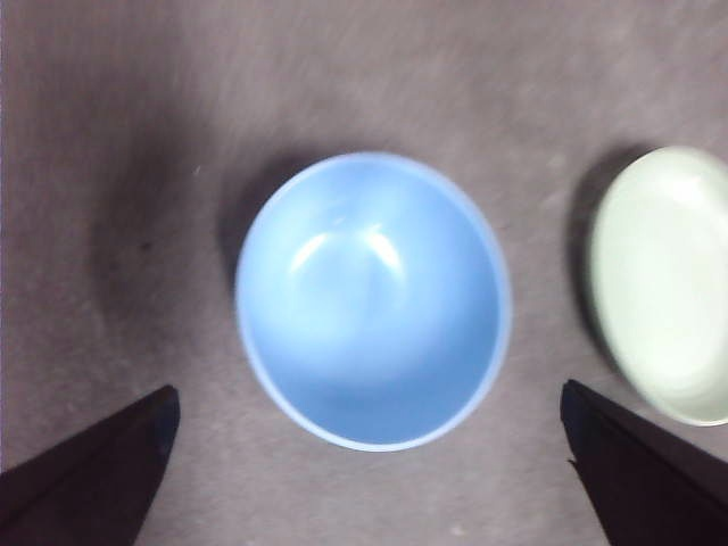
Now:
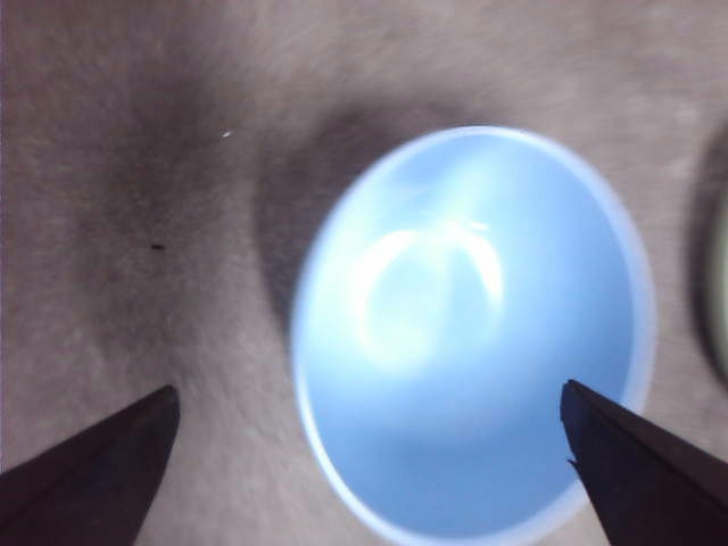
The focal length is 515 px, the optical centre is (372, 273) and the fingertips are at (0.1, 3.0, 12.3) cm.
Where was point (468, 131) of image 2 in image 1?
[360, 157]
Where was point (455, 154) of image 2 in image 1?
[355, 176]
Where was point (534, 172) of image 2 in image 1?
[417, 193]
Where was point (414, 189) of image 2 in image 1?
[329, 204]
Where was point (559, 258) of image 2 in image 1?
[444, 257]
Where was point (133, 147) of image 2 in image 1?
[129, 177]
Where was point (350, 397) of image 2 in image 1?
[291, 357]
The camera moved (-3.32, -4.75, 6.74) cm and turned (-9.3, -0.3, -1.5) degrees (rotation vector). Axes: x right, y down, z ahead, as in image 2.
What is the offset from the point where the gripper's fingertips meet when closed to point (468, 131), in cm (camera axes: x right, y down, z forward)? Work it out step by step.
In image 1: (360, 157)
Lens distortion: small
With the camera's turn undone = (360, 157) rotated by (9.3, 0.3, 1.5) degrees = (366, 65)
Shift in x = 366 - 468 = -102 px
Pixels from centre = 366 - 372 = -6 px
Depth = (focal length * move right - pixels from centre * move ahead) / shift = (515 * (-3.32) - (-6) * 6.74) / (-102) = (-1709.8 - (-40.44)) / (-102) = -1669.36 / (-102) = 16.4 cm
Right of the camera = (x - centre x) * depth / focal length = (468 - 372) * 16.4 / 515 = 3.1 cm
Down from the camera = (y - centre y) * depth / focal length = (131 - 273) * 16.4 / 515 = -4.5 cm
Offset = (right, down, depth) - fingertips = (3.1, -4.5, 16.4) - (0.1, 3.0, 12.3) = (3.0, -7.5, 4.1) cm
Between the fingers? no
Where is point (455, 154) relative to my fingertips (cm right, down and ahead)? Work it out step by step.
In image 1: (355, 176)
Lens distortion: small
With the camera's turn undone = (355, 176) rotated by (9.3, 0.3, 1.5) degrees = (361, 86)
Shift in x = 361 - 455 = -94 px
Pixels from centre = 361 - 372 = -11 px
Depth = (focal length * move right - pixels from centre * move ahead) / shift = (515 * (-3.32) - (-11) * 6.74) / (-94) = (-1709.8 - (-74.14)) / (-94) = -1635.66 / (-94) = 17.4 cm
Right of the camera = (x - centre x) * depth / focal length = (455 - 372) * 17.4 / 515 = 2.8 cm
Down from the camera = (y - centre y) * depth / focal length = (154 - 273) * 17.4 / 515 = -4.0 cm
Offset = (right, down, depth) - fingertips = (2.8, -4.0, 17.4) - (0.1, 3.0, 12.3) = (2.7, -7.0, 5.1) cm
Between the fingers? no
